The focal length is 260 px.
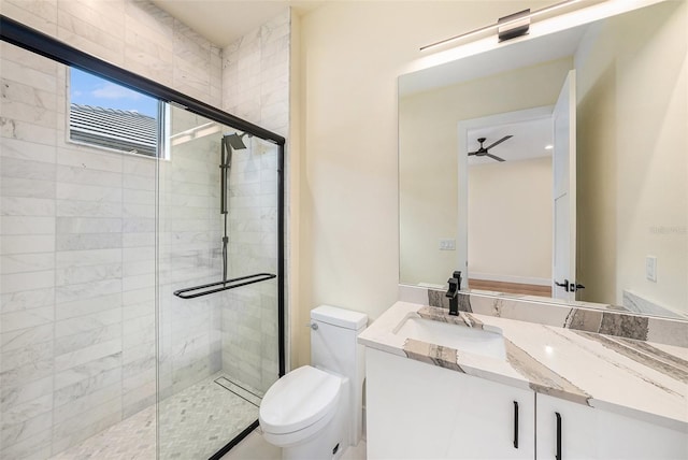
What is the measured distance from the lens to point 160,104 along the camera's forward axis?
52.4 inches

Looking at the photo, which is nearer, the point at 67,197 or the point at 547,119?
the point at 547,119

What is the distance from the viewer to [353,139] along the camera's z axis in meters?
1.62

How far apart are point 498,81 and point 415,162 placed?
0.53 metres

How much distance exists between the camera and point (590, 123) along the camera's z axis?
110 centimetres

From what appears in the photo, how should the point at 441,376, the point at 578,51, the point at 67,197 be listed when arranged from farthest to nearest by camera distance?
1. the point at 67,197
2. the point at 578,51
3. the point at 441,376

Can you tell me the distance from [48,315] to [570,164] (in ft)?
8.87

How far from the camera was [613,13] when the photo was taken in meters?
1.05

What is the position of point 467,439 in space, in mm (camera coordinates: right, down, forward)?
(393, 668, 830)

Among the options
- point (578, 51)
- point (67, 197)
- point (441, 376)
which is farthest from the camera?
point (67, 197)

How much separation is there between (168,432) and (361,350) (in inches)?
44.7

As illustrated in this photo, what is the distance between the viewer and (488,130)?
1.32m

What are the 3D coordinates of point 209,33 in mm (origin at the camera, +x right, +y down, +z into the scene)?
(-1034, -1503, 1989)

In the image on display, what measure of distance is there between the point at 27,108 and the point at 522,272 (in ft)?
8.61

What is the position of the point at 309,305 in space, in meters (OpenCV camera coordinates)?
(-0.25, 0.54, 1.84)

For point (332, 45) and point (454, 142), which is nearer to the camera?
point (454, 142)

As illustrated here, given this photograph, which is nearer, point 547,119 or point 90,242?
point 547,119

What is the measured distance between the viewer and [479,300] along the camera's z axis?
127 cm

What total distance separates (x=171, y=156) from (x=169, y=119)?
258 mm

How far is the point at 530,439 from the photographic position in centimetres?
75

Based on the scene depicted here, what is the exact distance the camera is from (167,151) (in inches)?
62.5

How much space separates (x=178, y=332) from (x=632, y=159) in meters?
2.51

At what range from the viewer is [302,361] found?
185 cm
